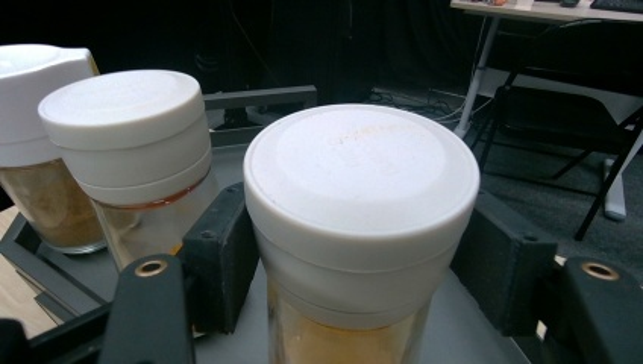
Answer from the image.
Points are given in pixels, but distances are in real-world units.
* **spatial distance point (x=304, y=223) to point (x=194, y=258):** 2.7 cm
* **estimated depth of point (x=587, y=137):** 117.1 cm
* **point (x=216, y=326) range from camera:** 7.2 cm
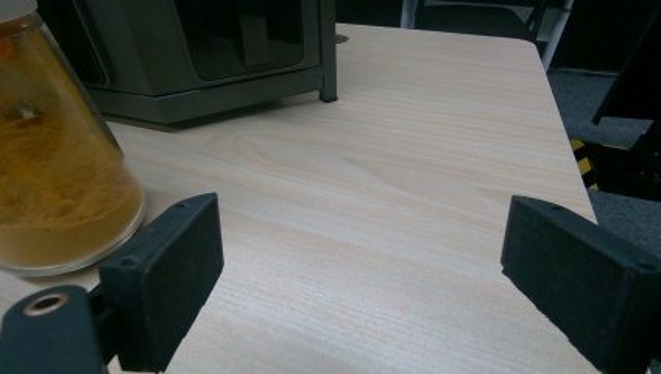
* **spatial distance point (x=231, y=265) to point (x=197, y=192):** 4.6 cm
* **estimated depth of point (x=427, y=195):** 14.0 cm
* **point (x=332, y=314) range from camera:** 9.8 cm
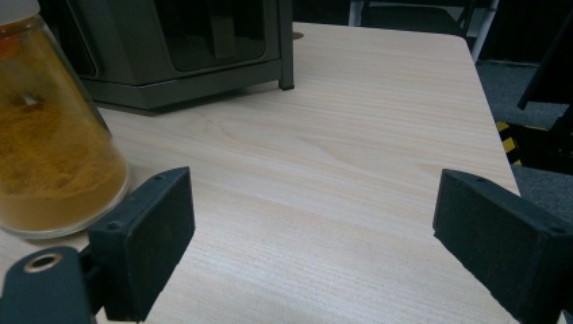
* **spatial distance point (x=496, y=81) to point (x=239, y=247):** 176.6 cm
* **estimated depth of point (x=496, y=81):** 145.0 cm
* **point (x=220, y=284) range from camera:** 9.5 cm
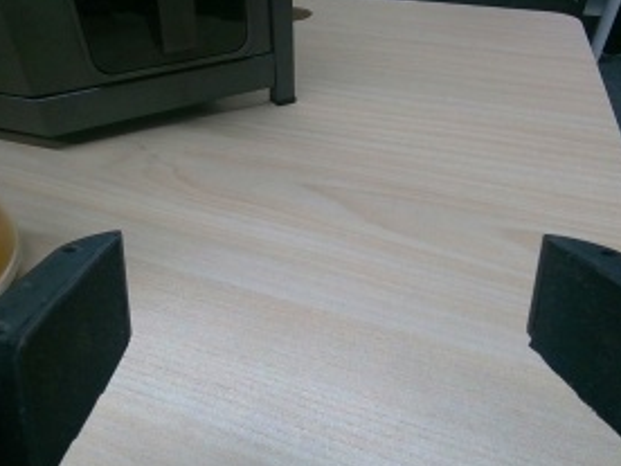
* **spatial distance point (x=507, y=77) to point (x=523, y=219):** 12.3 cm
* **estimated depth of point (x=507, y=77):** 24.5 cm
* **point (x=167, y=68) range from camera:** 17.8 cm
